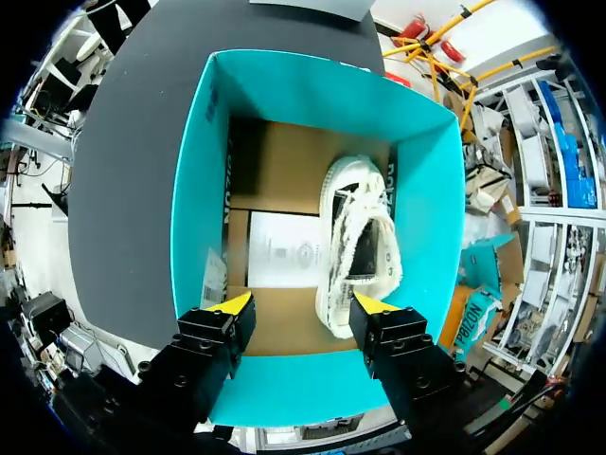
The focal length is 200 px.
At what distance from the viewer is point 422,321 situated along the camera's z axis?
0.228ft

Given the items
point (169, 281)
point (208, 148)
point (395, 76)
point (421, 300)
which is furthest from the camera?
point (395, 76)

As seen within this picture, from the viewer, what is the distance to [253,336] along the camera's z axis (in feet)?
0.945

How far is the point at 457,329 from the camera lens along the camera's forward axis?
780 mm

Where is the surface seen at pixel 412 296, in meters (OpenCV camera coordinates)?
(0.152, 0.100, 0.235)

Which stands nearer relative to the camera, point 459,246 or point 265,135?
point 459,246

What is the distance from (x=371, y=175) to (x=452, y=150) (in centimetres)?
11.7

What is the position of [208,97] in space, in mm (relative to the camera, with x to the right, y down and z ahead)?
(-85, -115, 140)

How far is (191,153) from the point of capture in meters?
0.134

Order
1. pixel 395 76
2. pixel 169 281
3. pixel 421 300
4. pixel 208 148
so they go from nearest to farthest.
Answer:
pixel 208 148 → pixel 421 300 → pixel 169 281 → pixel 395 76

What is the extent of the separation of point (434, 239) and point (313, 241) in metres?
0.174

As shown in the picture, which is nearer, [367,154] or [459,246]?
[459,246]

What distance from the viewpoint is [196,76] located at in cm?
24.8

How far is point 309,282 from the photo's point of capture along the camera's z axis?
1.000 ft

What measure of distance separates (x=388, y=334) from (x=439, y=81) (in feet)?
7.675

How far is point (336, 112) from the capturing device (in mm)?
232

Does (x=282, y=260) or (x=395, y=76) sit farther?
(x=395, y=76)

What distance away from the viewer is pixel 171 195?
0.846ft

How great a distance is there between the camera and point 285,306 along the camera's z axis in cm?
29.8

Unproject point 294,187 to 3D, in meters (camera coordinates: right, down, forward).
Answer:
(-0.013, -0.055, 0.291)

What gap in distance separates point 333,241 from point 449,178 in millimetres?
169

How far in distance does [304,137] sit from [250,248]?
0.611 ft

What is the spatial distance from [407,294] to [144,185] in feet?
1.435
